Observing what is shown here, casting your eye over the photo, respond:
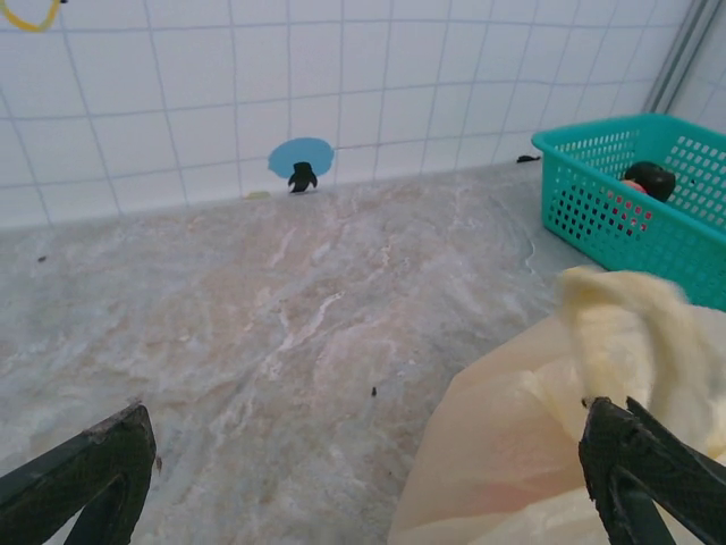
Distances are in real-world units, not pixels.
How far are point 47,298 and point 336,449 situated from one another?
305 millimetres

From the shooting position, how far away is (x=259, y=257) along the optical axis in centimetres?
47.0

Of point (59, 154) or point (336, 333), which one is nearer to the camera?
point (336, 333)

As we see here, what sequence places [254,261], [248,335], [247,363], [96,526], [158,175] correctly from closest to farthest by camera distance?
[96,526] → [247,363] → [248,335] → [254,261] → [158,175]

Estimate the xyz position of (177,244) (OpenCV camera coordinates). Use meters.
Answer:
(-0.199, -0.032, 0.478)

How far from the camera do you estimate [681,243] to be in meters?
0.39

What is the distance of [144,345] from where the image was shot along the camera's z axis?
1.206 ft

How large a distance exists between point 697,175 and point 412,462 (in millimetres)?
545

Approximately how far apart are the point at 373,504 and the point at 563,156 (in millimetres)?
384

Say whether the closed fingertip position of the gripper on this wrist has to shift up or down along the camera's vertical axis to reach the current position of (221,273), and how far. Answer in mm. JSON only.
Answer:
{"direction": "up", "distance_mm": 35}

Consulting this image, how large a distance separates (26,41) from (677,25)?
88.1 cm

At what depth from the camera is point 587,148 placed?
21.66 inches

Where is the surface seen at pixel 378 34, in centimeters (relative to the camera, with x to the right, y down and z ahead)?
(2.0, -29.1, 53.6)

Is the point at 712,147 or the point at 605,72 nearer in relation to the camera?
the point at 712,147

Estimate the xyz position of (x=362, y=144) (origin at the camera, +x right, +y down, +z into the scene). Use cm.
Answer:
(0.1, -18.0, 61.8)

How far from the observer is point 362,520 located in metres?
0.27

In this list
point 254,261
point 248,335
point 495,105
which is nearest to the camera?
point 248,335

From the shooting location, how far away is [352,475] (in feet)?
0.97

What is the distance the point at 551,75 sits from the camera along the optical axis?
2.186 feet

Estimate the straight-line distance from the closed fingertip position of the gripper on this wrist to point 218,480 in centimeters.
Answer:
23.5

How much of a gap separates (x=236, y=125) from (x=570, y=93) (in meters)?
0.52

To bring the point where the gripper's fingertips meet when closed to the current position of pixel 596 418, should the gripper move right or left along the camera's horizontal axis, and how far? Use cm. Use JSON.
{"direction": "right", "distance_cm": 4.6}

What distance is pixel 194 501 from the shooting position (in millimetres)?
275

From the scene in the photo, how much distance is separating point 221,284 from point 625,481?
398 mm

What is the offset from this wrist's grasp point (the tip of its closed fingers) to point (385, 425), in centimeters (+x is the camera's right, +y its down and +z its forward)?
(1.6, 7.7, 22.9)

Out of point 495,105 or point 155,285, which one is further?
point 495,105

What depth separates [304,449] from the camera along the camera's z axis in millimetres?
307
